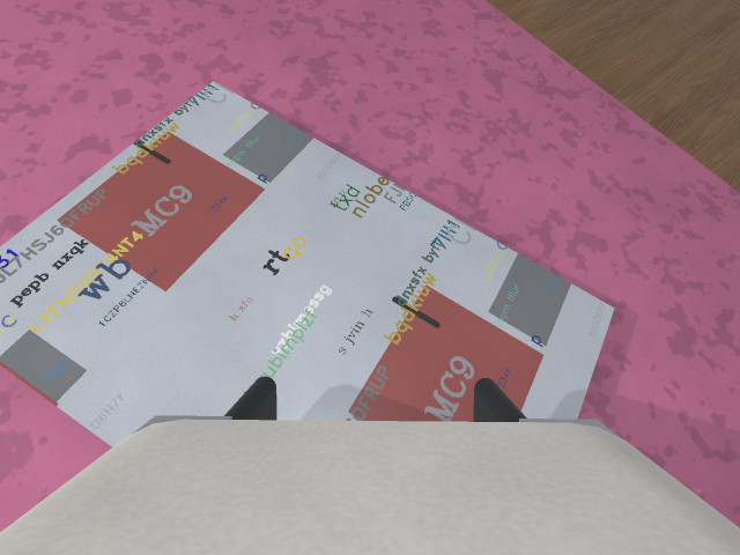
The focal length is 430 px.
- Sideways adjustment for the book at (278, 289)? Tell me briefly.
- 1.5 in left, more or less.
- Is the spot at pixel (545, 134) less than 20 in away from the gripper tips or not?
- yes
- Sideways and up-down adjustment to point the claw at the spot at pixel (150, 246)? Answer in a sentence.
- Translate 3.5 in left and 2.0 in up.
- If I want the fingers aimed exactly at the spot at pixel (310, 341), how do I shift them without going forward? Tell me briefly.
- 0.9 in left and 0.6 in up, then it's aligned.
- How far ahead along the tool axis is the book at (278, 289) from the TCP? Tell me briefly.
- Approximately 1.3 in.
